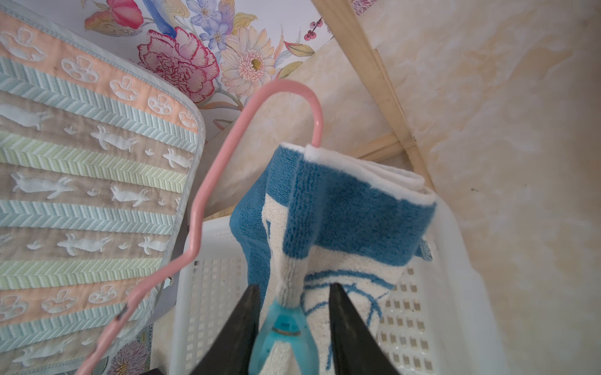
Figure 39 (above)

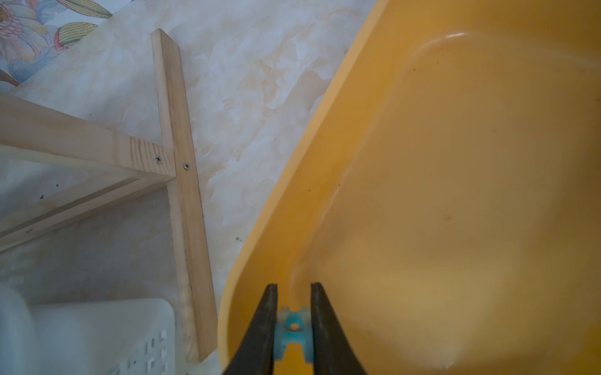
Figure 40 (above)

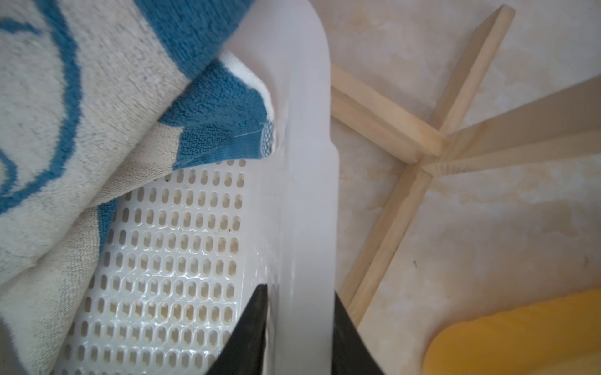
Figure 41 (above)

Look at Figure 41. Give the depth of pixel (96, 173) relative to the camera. 8.7 centimeters
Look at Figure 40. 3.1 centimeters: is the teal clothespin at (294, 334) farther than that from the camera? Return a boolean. True
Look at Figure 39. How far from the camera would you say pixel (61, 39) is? 21.1 centimeters
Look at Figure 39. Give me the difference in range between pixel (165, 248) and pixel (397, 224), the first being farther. 20.1 centimeters
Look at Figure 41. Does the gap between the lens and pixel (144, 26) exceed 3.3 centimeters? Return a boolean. True
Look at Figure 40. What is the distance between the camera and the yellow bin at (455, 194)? 12.7 centimeters
